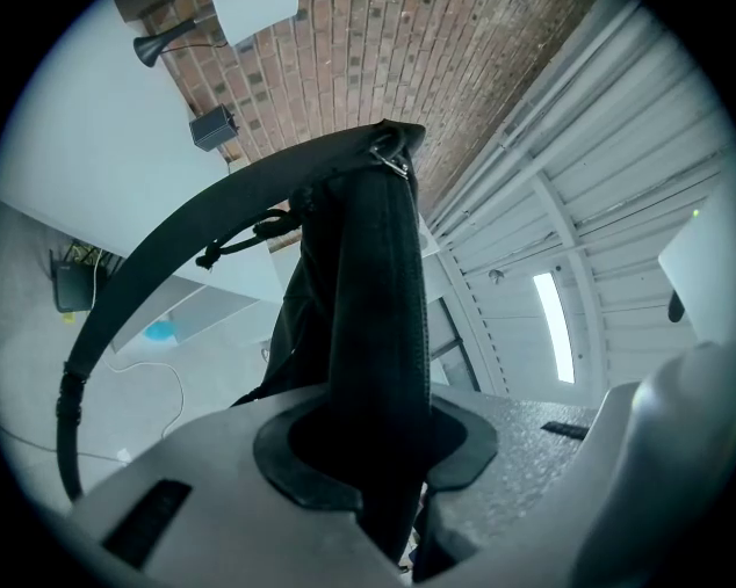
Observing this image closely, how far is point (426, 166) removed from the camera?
119.1cm

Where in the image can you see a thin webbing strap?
[136, 288]

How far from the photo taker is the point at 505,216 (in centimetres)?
158.6

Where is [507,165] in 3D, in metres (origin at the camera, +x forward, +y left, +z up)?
(0.999, -1.128, 1.045)

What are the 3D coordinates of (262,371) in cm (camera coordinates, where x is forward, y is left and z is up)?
(147.3, 101.5, -75.3)

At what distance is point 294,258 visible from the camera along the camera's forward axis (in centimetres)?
134.7

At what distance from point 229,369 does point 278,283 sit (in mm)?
1026

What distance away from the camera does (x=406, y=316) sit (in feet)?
0.24

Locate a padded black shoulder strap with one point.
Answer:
(374,300)

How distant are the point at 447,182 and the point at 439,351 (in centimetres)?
270.2

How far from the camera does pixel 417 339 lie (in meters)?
0.07

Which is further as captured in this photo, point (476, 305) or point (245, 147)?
point (476, 305)

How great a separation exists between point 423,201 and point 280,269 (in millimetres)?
1633

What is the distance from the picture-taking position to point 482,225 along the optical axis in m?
1.96

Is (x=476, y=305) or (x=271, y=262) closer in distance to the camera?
(x=271, y=262)

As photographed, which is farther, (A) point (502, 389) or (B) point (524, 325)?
(A) point (502, 389)

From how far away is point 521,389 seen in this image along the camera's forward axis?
2151 mm

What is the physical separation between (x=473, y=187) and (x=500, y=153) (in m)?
0.46

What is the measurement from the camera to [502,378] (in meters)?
2.58
